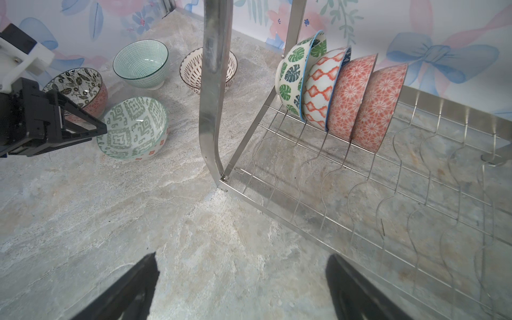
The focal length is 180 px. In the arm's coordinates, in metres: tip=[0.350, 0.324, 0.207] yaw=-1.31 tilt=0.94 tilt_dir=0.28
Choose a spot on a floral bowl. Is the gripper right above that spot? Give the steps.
Floral bowl: at (136, 120)
Where the gripper would land: (245, 258)
Gap right in the image ~ -0.210 m
Gap up in the image ~ 0.229 m
Image right, in the arm's axes = (cos(yaw), sin(yaw)) = (cos(-1.31), sin(-1.31)) = (0.258, -0.966)
Image up, in the arm's axes = (-sin(yaw), cos(yaw)) = (0.966, 0.258)
Move = gap right * image right + gap up * image up = -0.210 * (0.258, -0.966) + 0.229 * (0.966, 0.258) = (0.167, 0.262) m
Target = tip + move = (0.350, 0.324) + (0.167, 0.262) = (0.517, 0.586) m
Distance to move = sqrt(0.167**2 + 0.262**2) = 0.311 m
Lined up (within 0.02 m)? 0.311 >= 0.02, so no
